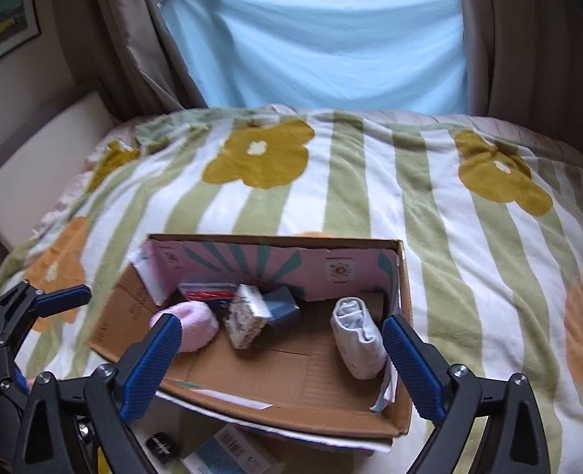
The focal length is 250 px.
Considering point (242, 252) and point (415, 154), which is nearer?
point (242, 252)

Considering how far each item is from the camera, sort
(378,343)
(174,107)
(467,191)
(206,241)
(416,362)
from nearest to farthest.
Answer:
(416,362) → (378,343) → (206,241) → (467,191) → (174,107)

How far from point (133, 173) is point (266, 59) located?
0.66 m

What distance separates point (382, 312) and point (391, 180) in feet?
0.93

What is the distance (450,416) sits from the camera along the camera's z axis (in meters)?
0.05

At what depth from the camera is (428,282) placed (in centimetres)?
28.0

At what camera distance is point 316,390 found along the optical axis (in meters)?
0.23

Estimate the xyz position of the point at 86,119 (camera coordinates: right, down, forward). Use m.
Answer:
(-0.778, -0.467, 0.640)

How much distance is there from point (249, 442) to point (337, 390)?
0.353ft

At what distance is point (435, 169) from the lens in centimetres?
43.7

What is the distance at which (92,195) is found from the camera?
47.4cm

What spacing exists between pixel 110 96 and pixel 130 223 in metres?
0.87

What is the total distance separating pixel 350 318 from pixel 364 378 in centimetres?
6.6

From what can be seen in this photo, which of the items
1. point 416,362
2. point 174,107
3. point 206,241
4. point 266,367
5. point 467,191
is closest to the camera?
point 416,362

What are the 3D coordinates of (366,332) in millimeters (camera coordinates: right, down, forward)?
(68, 85, 207)

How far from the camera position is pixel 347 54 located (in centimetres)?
70.5

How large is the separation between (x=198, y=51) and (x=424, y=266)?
1.10 metres

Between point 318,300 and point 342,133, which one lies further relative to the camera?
point 342,133

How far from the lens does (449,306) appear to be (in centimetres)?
24.8

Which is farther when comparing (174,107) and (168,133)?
(174,107)

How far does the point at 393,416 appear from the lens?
130mm

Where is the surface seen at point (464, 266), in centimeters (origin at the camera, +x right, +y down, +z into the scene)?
(24.8, 3.9, 29.4)

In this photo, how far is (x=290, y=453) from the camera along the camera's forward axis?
188 millimetres
